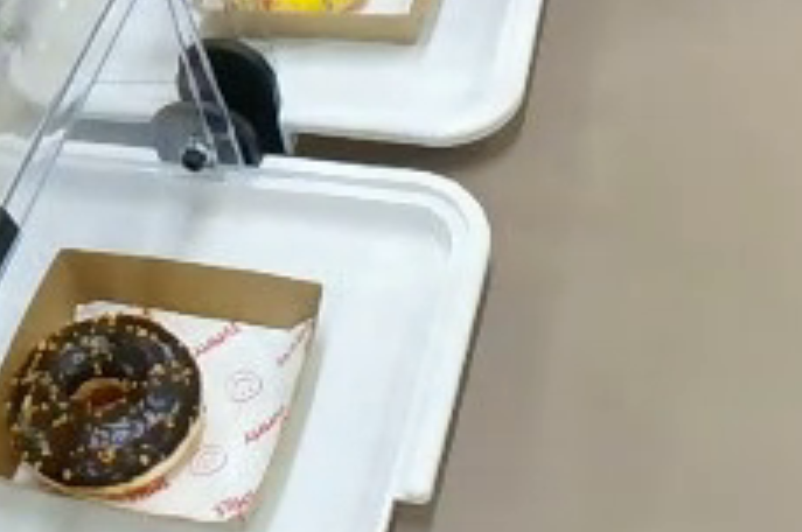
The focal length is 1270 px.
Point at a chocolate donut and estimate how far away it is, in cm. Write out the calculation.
Position in the image: (106, 400)
Edges: (39, 473), (173, 339)
Size in the image = √((173 - 39)² + (473 - 339)²) = 190 px
Physical size ≈ 8.9 cm
Distance from the camera = focal length × physical size / size in the image = 1270 × 8.9 / 190 = 59.5 cm
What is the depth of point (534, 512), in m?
0.545
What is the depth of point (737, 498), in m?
0.529
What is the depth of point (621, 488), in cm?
54.3
